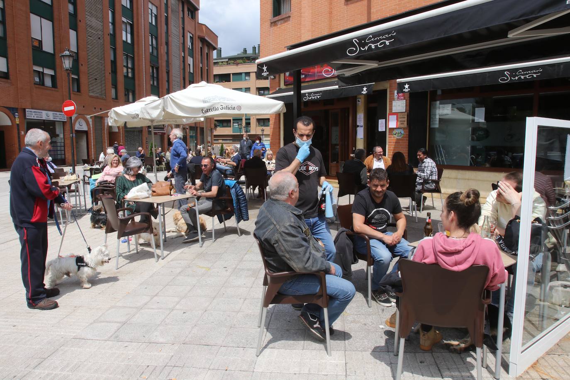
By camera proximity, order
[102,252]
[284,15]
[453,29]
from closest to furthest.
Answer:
1. [453,29]
2. [102,252]
3. [284,15]

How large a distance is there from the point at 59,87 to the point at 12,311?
26.6 meters

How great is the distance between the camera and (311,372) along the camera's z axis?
110 inches

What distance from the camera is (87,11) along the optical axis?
28.6 m

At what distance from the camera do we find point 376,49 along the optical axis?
14.4ft

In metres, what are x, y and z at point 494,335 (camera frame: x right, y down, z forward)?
(1.62, 1.13, 3.00)

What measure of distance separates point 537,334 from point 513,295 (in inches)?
12.1

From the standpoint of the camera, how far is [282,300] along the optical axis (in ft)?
9.80

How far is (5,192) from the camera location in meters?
13.1

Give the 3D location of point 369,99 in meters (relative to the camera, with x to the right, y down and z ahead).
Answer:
(2.56, -2.75, 11.80)

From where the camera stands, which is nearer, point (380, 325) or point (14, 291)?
point (380, 325)

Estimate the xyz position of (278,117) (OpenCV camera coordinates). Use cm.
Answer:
(-22, -272, 1451)

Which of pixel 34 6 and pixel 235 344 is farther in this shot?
pixel 34 6

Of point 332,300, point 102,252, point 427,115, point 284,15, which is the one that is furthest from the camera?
point 284,15

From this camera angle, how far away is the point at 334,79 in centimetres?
1225

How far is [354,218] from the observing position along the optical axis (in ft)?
13.1

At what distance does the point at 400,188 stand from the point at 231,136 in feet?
205

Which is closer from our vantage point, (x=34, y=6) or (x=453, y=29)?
(x=453, y=29)

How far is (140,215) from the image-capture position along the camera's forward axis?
5.75 metres

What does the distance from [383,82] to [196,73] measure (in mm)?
42420

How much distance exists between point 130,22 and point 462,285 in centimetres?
3879

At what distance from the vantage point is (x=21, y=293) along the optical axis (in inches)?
175

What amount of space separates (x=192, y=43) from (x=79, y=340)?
166 feet
